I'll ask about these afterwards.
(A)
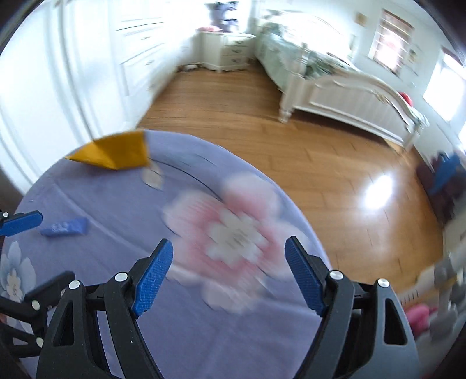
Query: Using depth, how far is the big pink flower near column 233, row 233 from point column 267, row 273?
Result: About 5.8 centimeters apart.
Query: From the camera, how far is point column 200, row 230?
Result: Roughly 19.8 centimeters.
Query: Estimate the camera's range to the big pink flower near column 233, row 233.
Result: 19.6 centimeters, roughly.
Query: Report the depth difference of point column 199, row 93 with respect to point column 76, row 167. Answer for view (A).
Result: About 133.1 centimeters.
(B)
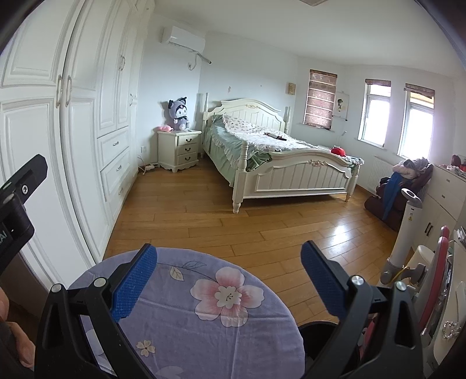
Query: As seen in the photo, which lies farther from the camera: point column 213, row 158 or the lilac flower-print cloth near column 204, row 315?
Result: Point column 213, row 158 lies farther out.
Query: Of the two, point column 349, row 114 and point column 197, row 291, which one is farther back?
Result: It would be point column 349, row 114.
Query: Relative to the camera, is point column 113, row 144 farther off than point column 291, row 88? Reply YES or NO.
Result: NO.
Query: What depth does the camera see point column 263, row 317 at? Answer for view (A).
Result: About 14.4 centimeters from the camera.
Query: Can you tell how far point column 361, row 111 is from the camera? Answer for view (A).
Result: It's about 117.7 centimeters away.
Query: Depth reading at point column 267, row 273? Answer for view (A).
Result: Roughly 17.1 centimeters.
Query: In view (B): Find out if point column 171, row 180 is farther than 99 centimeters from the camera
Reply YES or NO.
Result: YES.
